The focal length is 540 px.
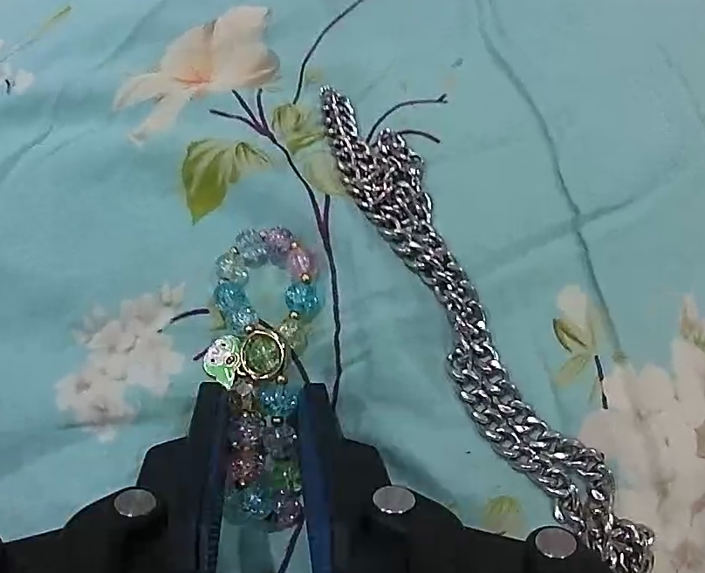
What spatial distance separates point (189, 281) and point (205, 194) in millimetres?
29

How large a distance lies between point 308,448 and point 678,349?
0.300 ft

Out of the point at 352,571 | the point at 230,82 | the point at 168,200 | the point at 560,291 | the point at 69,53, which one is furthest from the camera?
the point at 69,53

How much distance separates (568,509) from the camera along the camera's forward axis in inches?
4.01

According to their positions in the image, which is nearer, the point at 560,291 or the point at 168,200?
the point at 560,291

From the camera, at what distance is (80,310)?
13.8 centimetres

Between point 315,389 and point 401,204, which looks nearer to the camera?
point 315,389

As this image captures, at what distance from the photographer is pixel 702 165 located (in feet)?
0.46

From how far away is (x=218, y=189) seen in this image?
6.07 inches

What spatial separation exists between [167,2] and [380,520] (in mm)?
224

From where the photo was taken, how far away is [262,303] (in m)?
0.14

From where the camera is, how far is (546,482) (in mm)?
106

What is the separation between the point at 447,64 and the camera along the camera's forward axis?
171 mm

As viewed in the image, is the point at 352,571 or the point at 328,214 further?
the point at 328,214

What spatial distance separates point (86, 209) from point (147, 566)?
125 mm

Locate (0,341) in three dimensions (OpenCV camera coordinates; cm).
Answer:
(-10.4, 1.8, 13.5)

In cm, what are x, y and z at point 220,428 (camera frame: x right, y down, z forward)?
(-2.5, 2.8, 10.1)

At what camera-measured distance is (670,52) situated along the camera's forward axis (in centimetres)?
16.6

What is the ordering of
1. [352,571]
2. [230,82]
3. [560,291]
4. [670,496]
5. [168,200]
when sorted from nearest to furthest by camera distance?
1. [352,571]
2. [670,496]
3. [560,291]
4. [168,200]
5. [230,82]

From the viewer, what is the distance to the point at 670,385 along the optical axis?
11.1cm

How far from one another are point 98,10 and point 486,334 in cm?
22.4

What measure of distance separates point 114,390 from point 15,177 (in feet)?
0.33

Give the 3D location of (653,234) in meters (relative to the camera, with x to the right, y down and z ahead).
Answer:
(0.084, -0.013, 0.131)
